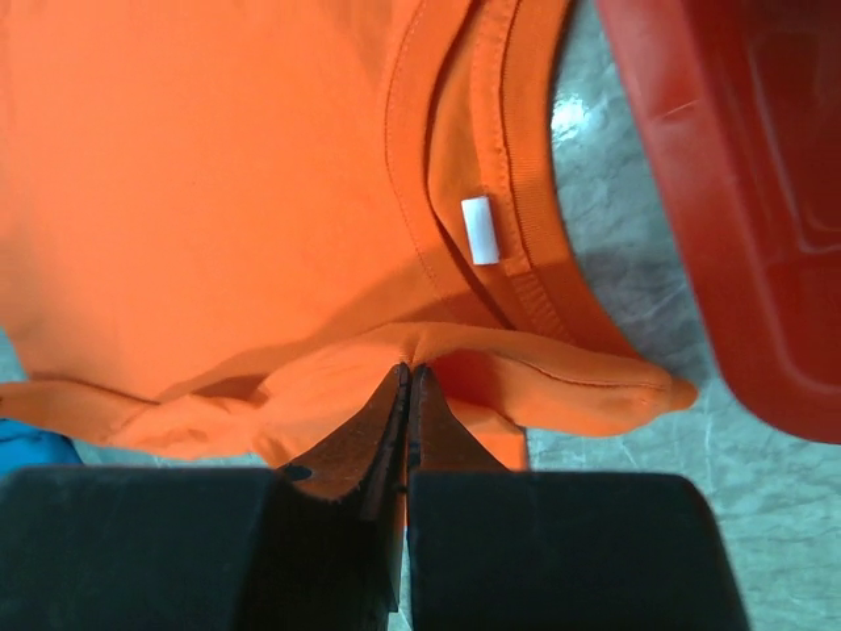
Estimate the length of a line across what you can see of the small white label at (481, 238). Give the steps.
Physical size: about 2.6 cm
Edge pixels: (474, 199), (487, 265)
Size in the image = sqrt((487 - 474)^2 + (265 - 199)^2) = 67 px
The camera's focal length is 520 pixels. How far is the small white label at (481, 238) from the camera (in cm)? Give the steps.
Depth = focal length * physical size / size in the image = 520 * 2.6 / 67 = 20.2 cm
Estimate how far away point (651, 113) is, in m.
0.099
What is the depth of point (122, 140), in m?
0.312
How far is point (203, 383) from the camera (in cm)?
36.7
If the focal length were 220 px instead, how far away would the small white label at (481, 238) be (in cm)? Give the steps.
Depth = focal length * physical size / size in the image = 220 * 2.6 / 67 = 8.5 cm
